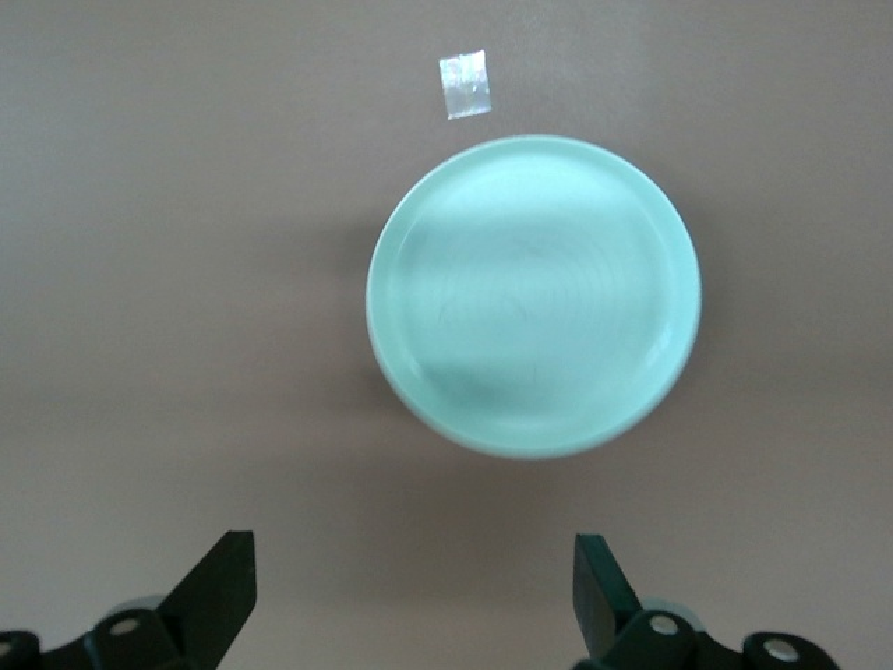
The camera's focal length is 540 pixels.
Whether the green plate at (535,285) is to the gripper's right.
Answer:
Yep.
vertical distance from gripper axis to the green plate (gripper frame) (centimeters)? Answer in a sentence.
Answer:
In the tool frame, the up-or-down offset from the tool line to the green plate is 8.1 centimeters up.
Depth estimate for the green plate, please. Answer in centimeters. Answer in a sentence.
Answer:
Relative to the camera, the green plate sits at a depth of 30.0 centimeters.
